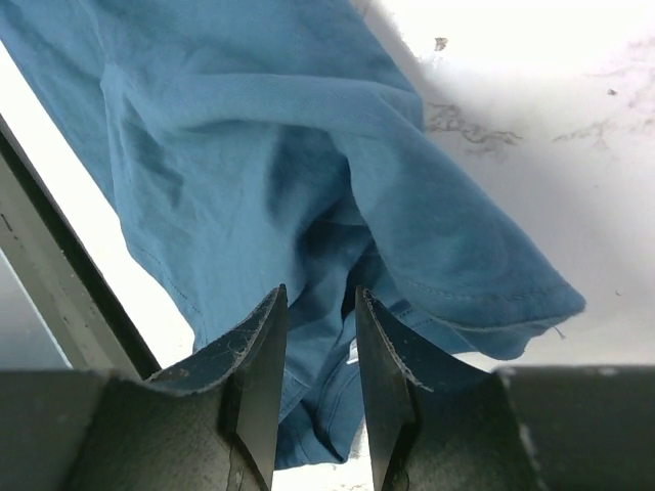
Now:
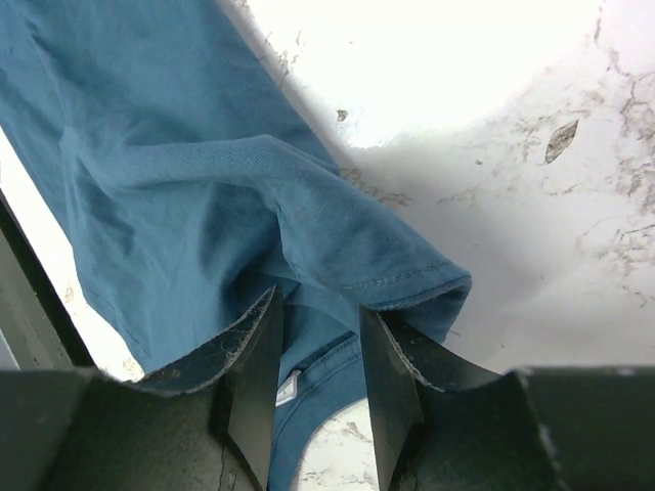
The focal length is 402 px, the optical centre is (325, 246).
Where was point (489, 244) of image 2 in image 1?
[614, 185]
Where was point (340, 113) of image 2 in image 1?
[439, 40]
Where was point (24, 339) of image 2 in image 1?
[51, 298]
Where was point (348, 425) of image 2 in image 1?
hidden
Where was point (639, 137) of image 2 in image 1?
out of view
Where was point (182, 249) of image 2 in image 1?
[243, 198]
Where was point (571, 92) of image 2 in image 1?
out of view
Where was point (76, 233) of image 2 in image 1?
[121, 184]
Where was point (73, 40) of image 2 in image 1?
out of view
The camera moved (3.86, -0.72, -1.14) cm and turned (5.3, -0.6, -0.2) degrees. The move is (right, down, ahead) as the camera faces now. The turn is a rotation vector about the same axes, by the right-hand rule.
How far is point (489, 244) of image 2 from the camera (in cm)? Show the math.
Same point in image 1: (614, 185)
Lens distortion: small
Corrected for the turn = (614, 185) rotated by (-5.3, 0.6, 0.2) degrees = (618, 223)
Disparity in x = 618 - 489 = 129 px
Pixels from centre = 618 - 325 = 293 px
Depth = (focal length * move right - pixels from centre * move ahead) / disparity = (402 * 3.86 - 293 * (-1.14)) / 129 = (1551.72 - (-334.02)) / 129 = 1885.74 / 129 = 14.6 cm
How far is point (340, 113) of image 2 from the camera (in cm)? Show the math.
Same point in image 1: (439, 40)
Lens distortion: small
Corrected for the turn = (439, 40) rotated by (-5.3, 0.6, 0.2) degrees = (439, 85)
Disparity in x = 439 - 340 = 99 px
Pixels from centre = 439 - 325 = 114 px
Depth = (focal length * move right - pixels from centre * move ahead) / disparity = (402 * 3.86 - 114 * (-1.14)) / 99 = (1551.72 - (-129.96)) / 99 = 1681.68 / 99 = 17.0 cm
